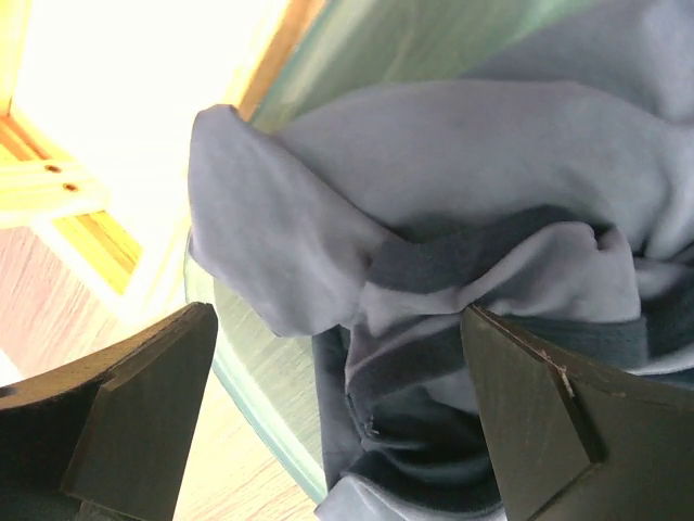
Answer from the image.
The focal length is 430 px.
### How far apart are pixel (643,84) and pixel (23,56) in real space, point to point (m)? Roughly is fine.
0.41 m

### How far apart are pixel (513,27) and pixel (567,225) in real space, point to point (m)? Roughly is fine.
0.11 m

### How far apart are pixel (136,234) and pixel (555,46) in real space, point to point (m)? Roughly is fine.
0.31 m

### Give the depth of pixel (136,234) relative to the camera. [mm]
331 mm

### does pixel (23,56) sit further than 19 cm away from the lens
Yes

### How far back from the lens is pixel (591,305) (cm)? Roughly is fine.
14 cm

